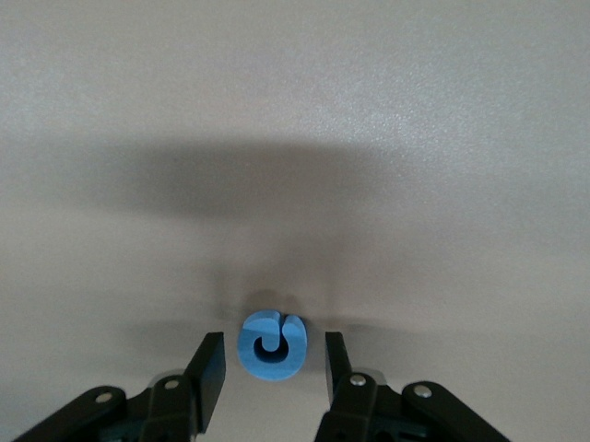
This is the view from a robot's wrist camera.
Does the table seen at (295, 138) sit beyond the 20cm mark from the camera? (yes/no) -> no
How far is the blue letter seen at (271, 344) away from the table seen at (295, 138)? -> approximately 9.0cm
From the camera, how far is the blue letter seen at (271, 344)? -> approximately 15.8cm
